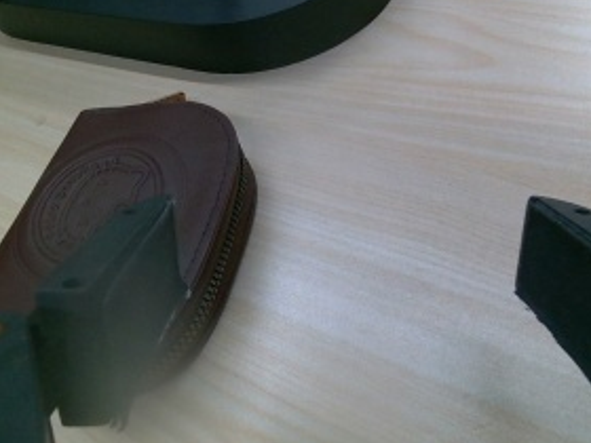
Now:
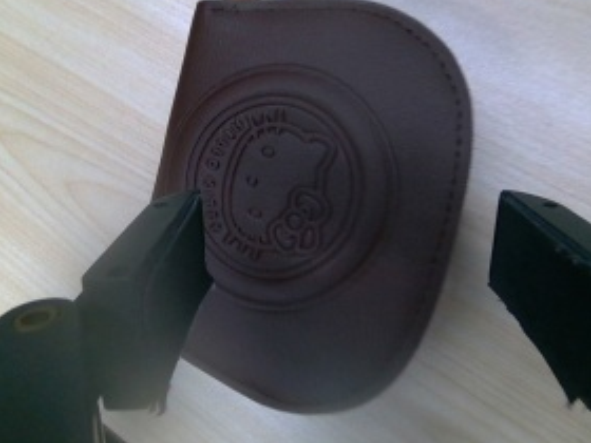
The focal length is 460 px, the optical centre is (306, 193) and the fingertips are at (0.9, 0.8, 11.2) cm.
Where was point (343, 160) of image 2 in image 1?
[151, 179]
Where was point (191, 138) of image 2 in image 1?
[48, 183]
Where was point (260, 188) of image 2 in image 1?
[91, 205]
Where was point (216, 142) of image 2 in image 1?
[66, 182]
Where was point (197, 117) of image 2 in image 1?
[57, 170]
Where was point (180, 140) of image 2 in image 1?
[40, 186]
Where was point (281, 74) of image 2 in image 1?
[123, 139]
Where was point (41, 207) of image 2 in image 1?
out of view
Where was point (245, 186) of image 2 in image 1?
[81, 206]
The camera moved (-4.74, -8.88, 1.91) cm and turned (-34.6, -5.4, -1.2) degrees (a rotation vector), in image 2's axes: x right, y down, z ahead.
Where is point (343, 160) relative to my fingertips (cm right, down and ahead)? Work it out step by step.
Match in image 1: (151, 179)
Lens distortion: small
With the camera's turn undone = (151, 179) rotated by (34.6, 5.4, 1.2) degrees = (172, -144)
Shift in y = -144 − 160 = -304 px
Pixels from centre = -144 − 193 = -337 px
Depth = (focal length × move down − pixels from centre × move ahead) / shift = (460 × (-8.88) − (-337) × 1.91) / (-304) = (-4084.8 − (-643.67)) / (-304) = -3441.13 / (-304) = 11.3 cm
Right of the camera = (x − centre x) × depth / focal length = (343 − 306) × 11.3 / 460 = 0.9 cm
Down from the camera = (y − centre y) × depth / focal length = (160 − 193) × 11.3 / 460 = -0.8 cm
From the fingertips = (right, down, depth) − fingertips = (0.9, -0.8, 11.3) − (0.9, 0.8, 11.2) = (0.0, -1.6, 0.1) cm
Between the fingers? maybe
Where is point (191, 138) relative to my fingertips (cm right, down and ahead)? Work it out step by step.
Match in image 1: (48, 183)
Lens distortion: small
With the camera's turn undone = (48, 183) rotated by (34.6, 5.4, 1.2) degrees = (56, -136)
Shift in y = -136 − 138 = -274 px
Pixels from centre = -136 − 193 = -329 px
Depth = (focal length × move down − pixels from centre × move ahead) / shift = (460 × (-8.88) − (-329) × 1.91) / (-274) = (-4084.8 − (-628.39)) / (-274) = -3456.41 / (-274) = 12.6 cm
Right of the camera = (x − centre x) × depth / focal length = (191 − 306) × 12.6 / 460 = -3.1 cm
Down from the camera = (y − centre y) × depth / focal length = (138 − 193) × 12.6 / 460 = -1.5 cm
From the fingertips = (right, down, depth) − fingertips = (-3.1, -1.5, 12.6) − (0.9, 0.8, 11.2) = (-4.0, -2.3, 1.4) cm
Between the fingers? no
